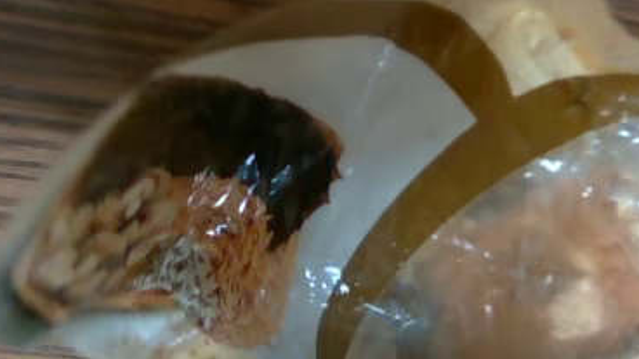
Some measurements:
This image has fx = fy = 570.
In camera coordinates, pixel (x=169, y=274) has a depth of 85 mm.
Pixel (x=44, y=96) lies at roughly 77 mm from the camera.
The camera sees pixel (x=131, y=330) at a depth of 96 mm.
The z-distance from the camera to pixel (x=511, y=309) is 92 mm.
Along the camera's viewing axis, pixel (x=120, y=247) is 84 mm out.
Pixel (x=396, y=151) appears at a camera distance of 79 mm.
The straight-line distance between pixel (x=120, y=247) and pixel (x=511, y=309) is 63 mm.
